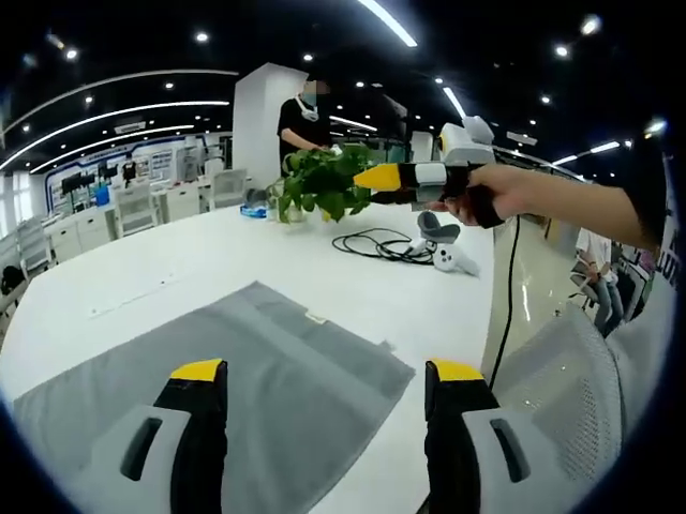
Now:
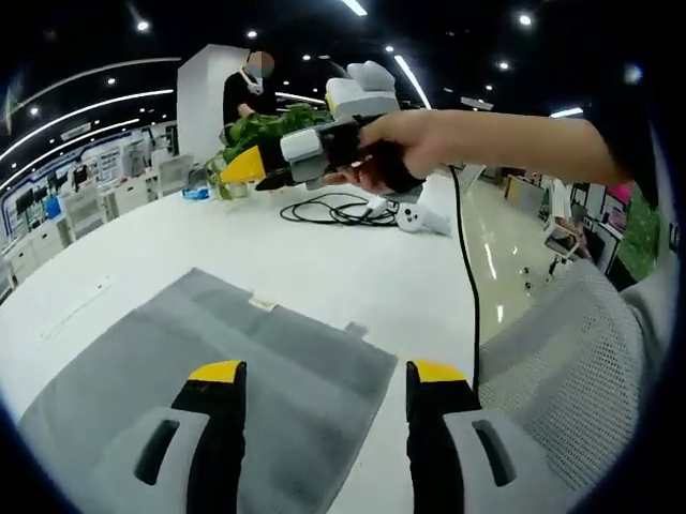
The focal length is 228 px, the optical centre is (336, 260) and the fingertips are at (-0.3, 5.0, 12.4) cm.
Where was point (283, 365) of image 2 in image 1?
[328, 365]
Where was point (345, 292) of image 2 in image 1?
[383, 317]
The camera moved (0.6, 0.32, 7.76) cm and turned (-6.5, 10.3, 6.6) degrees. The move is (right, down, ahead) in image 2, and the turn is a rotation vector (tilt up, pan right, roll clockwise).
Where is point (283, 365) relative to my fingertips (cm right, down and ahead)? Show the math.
In image 1: (328, 365)
Lens distortion: small
Without the rotation = (328, 365) rotated by (6.5, -10.3, -6.6) degrees = (298, 339)
Shift in y = 339 - 365 = -26 px
Pixels from centre = 339 - 260 = 79 px
Depth = (focal length * move down - pixels from centre * move ahead) / shift = (228 * 0.32 - 79 * 7.76) / (-26) = (72.96 - 613.04) / (-26) = -540.08 / (-26) = 20.8 cm
Right of the camera ≈ -5.3 cm
Down from the camera ≈ 10.6 cm
Offset = (right, down, depth) - fingertips = (-5.3, 10.6, 20.8) - (-0.3, 5.0, 12.4) = (-5.0, 5.6, 8.4) cm
Between the fingers? no
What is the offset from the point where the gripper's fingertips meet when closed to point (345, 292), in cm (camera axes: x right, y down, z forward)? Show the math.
In image 1: (383, 317)
Lens distortion: small
Without the rotation = (383, 317) rotated by (6.5, -10.3, -6.6) degrees = (345, 286)
Shift in y = 286 - 292 = -6 px, too small to triangulate
Estimated depth ≈ 31.3 cm
Right of the camera = (x - centre x) * depth / focal length = (345 - 336) * 31.3 / 228 = 1.2 cm
Down from the camera = (y - centre y) * depth / focal length = (292 - 260) * 31.3 / 228 = 4.4 cm
Offset = (right, down, depth) - fingertips = (1.2, 4.4, 31.3) - (-0.3, 5.0, 12.4) = (1.5, -0.6, 18.9) cm
Between the fingers? no
